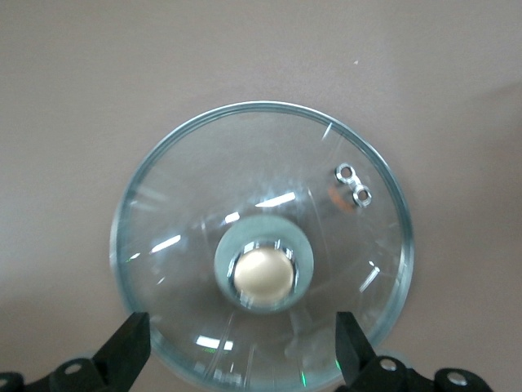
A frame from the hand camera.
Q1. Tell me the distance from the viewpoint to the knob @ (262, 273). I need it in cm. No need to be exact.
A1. Roughly 20cm

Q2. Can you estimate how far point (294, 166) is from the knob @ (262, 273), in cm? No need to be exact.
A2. Roughly 9cm

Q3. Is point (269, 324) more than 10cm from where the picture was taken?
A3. Yep

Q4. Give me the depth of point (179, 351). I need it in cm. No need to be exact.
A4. Roughly 26cm

